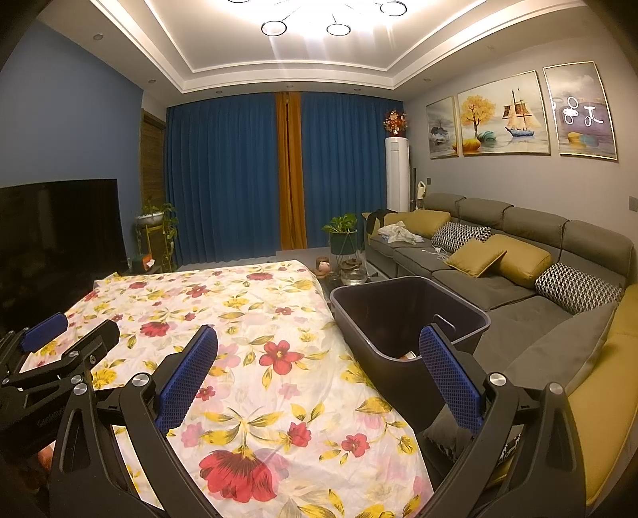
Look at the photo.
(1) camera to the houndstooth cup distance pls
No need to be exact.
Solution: I can't tell, because I don't see any houndstooth cup.
(2) Point x=438, y=163 and point x=284, y=205: how much farther off is the second one? No need to be exact.
Solution: The distance from the camera to point x=284, y=205 exceeds that to point x=438, y=163 by 0.6 metres.
